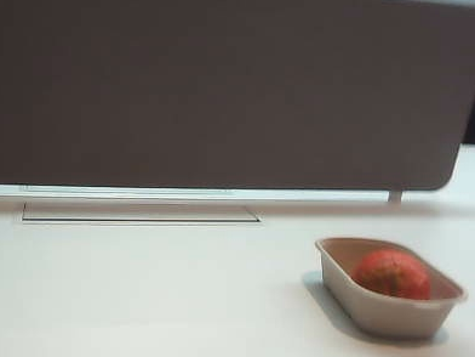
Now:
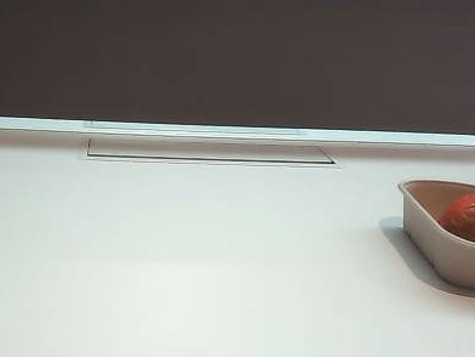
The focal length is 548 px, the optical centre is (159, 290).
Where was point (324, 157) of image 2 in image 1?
[249, 215]
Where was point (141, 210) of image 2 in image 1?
[76, 274]
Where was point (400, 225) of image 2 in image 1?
[320, 279]
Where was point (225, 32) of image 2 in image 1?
[152, 102]
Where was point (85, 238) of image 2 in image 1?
[21, 305]
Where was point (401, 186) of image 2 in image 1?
[318, 243]
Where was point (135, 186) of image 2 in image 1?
[70, 249]
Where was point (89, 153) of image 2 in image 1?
[24, 218]
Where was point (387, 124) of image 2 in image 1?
[305, 183]
